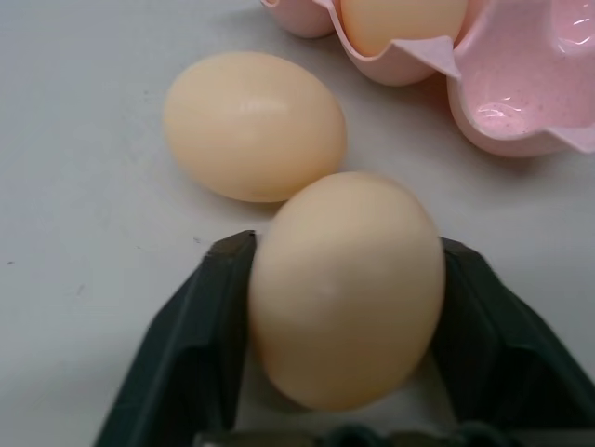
Q: will need to grip the free egg @ (253,125), how wide is it
1: 7.5 centimetres 2: 4.7 centimetres
A: 2
Q: How far is the free egg @ (253,125) from where the picture was taken?
1: 13.7 centimetres 2: 22.3 centimetres 3: 8.4 centimetres 4: 36.3 centimetres
A: 3
